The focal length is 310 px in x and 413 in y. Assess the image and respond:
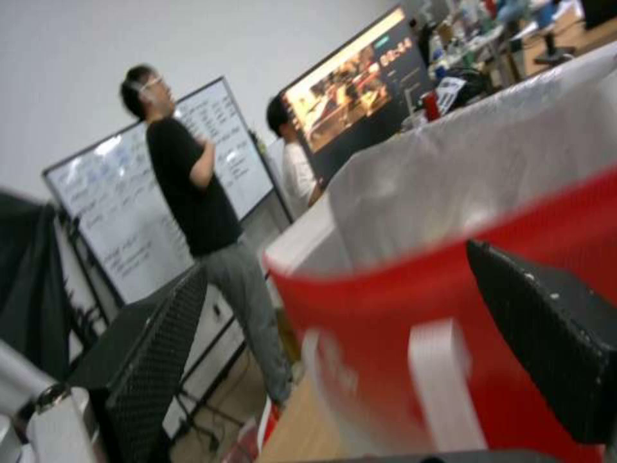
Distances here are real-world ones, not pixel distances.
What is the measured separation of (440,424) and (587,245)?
0.092 metres

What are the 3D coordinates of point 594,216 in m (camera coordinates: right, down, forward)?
(0.117, -0.005, 0.126)

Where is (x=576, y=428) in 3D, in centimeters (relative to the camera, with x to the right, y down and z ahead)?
(6.5, 3.6, 7.5)

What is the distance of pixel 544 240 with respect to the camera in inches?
5.40

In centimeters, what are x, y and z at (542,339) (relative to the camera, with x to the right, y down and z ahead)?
(6.4, 2.2, 8.3)

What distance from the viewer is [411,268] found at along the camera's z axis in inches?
6.66

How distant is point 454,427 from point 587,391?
10.2 cm

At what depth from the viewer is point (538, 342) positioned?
85mm

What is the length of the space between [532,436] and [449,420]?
5.8 centimetres

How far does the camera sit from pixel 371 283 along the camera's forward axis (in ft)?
0.614

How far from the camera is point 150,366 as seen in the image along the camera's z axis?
0.261ft

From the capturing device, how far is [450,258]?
157 millimetres

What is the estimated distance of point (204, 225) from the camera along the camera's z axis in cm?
156.5

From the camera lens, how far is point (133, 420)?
0.238 ft

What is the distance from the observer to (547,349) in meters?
0.082
